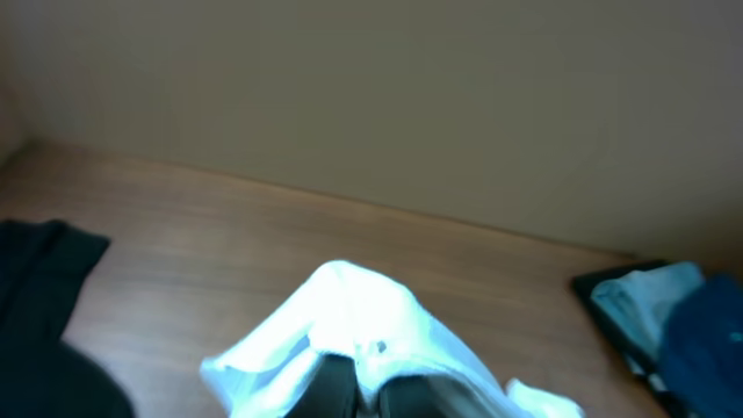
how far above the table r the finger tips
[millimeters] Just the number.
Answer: 493
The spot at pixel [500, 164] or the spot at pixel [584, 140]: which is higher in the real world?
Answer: spot at pixel [584, 140]
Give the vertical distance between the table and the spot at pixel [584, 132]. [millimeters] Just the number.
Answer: 299
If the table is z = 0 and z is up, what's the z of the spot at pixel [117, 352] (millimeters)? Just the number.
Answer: 0
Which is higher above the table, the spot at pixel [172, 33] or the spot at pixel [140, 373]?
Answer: spot at pixel [172, 33]
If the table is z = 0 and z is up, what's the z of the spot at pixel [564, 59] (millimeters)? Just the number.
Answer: 397
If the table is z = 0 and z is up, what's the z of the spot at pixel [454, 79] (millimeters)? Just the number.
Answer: 334
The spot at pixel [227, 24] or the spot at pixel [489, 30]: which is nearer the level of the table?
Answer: spot at pixel [227, 24]
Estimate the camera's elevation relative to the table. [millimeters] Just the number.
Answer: 586
